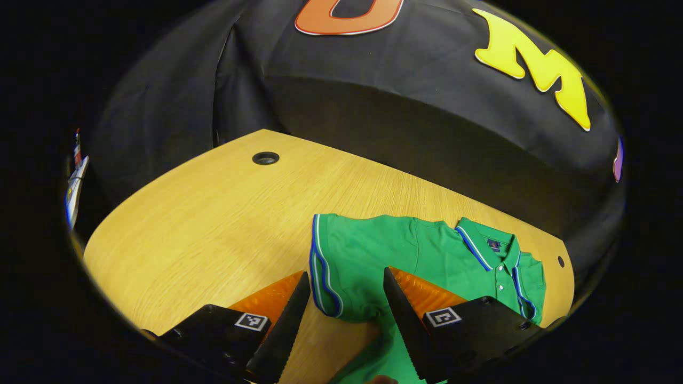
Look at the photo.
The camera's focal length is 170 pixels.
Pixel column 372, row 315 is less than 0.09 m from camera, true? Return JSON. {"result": false}
